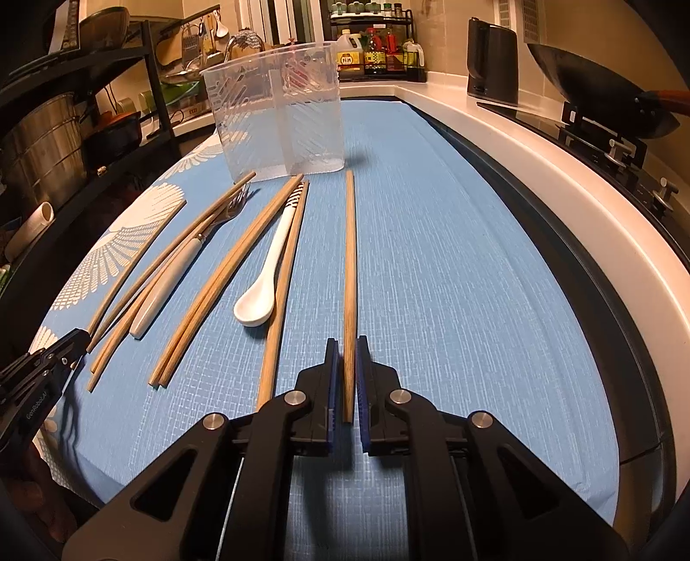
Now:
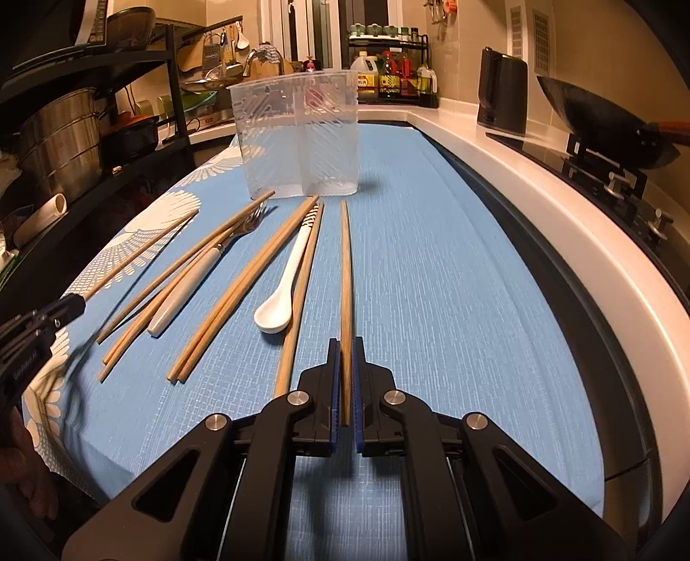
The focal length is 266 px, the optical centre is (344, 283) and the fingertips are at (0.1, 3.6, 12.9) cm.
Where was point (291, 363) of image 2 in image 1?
[276, 358]
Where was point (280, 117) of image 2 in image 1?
[260, 101]
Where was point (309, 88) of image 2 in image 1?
[288, 68]
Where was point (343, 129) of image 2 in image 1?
[326, 107]
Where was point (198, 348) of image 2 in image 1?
[179, 348]
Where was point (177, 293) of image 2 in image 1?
[157, 290]
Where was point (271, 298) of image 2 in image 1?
[253, 287]
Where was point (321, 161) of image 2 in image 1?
[305, 139]
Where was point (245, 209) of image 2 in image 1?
[226, 194]
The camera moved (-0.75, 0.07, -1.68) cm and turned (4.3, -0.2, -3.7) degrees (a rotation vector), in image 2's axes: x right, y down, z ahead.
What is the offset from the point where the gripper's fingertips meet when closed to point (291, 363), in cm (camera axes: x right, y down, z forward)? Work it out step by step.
Same point in image 1: (276, 358)
Lens distortion: too large to triangulate
Depth ≈ 14.2 cm
Right of the camera ≈ -3.0 cm
Down from the camera ≈ 4.5 cm
From the fingertips = (right, down, depth) − fingertips = (-3.0, 4.5, 14.2) − (0.1, 3.6, 12.9) = (-3.1, 0.9, 1.3) cm
Would the fingertips close on that exact spot? maybe
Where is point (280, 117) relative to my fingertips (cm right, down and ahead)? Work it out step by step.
Same point in image 1: (260, 101)
Lens distortion: too large to triangulate
Depth ≈ 25.4 cm
Right of the camera ≈ -7.3 cm
Down from the camera ≈ -18.9 cm
From the fingertips = (right, down, depth) − fingertips = (-7.3, -18.9, 25.4) − (0.1, 3.6, 12.9) = (-7.4, -22.5, 12.5) cm
Would the fingertips close on that exact spot? no
